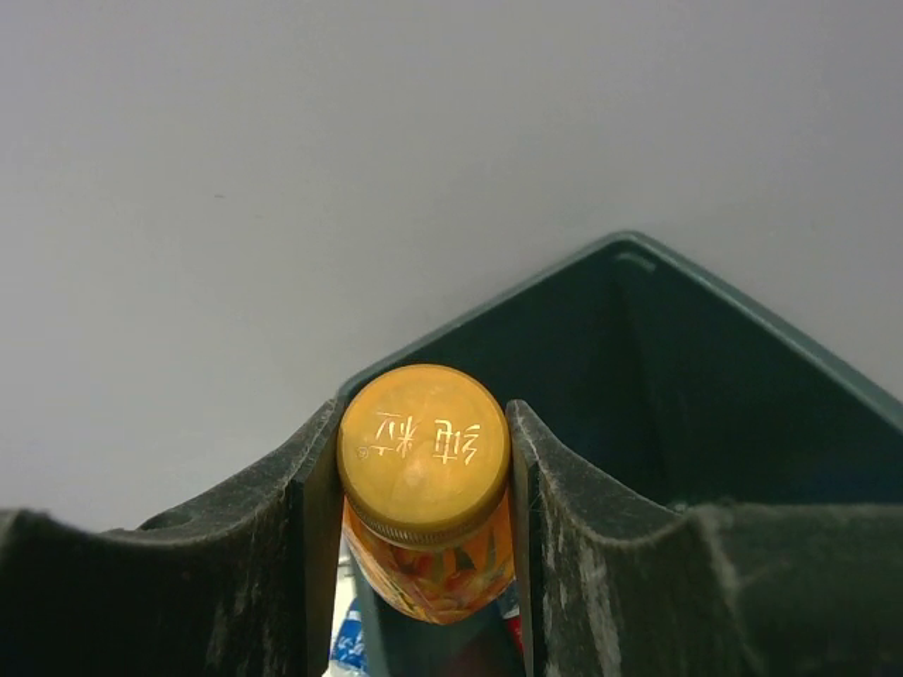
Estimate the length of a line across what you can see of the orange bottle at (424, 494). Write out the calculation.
Real size ≈ 3.4 cm
Edges: (345, 496), (506, 492)
Apparent size = sqrt((506 - 345)^2 + (496 - 492)^2) = 161 px
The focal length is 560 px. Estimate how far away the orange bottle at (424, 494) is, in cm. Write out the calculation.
Depth = focal length * real size / apparent size = 560 * 3.4 / 161 = 11.8 cm
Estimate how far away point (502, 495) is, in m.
0.119
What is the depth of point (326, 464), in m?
0.111
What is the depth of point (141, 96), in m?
0.364
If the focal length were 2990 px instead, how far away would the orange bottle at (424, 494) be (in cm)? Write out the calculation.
Depth = focal length * real size / apparent size = 2990 * 3.4 / 161 = 63.1 cm
